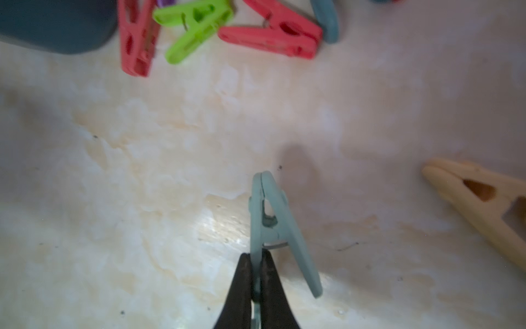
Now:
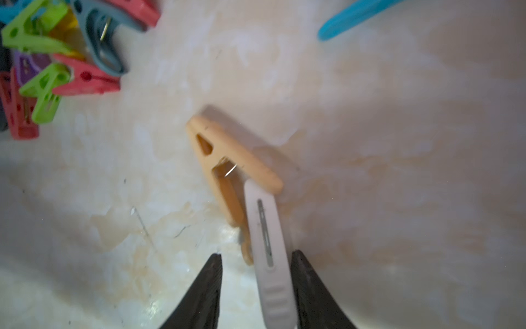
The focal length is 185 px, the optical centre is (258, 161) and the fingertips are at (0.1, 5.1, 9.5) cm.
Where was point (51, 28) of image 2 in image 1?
out of view
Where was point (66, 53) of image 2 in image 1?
out of view
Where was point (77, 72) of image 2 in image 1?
[275, 19]
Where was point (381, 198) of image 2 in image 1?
out of view
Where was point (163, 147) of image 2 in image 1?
[359, 146]
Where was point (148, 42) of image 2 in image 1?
[376, 16]
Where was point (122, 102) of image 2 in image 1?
[310, 74]
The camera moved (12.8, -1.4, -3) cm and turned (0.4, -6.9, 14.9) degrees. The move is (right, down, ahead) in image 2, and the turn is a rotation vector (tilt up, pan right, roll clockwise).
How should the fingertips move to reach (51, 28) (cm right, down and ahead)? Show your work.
Match in image 1: out of view, so can't triangulate
Estimated depth ≈ 13.0 cm
Right of the camera ≈ -14.6 cm
Down from the camera ≈ -8.7 cm
Offset = (right, down, depth) - fingertips = (-14.6, -8.7, 13.0) - (0.1, 5.1, 9.5) = (-14.7, -13.8, 3.5) cm
If I closed now, would that point be between the fingertips? no
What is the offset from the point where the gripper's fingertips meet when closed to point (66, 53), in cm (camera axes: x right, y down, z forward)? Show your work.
Match in image 1: out of view, so can't triangulate
Estimated depth ≈ 12.8 cm
Right of the camera ≈ -13.4 cm
Down from the camera ≈ -7.0 cm
Offset = (right, down, depth) - fingertips = (-13.4, -7.0, 12.8) - (0.1, 5.1, 9.5) = (-13.5, -12.1, 3.3) cm
If I closed now, would that point be between the fingertips? no
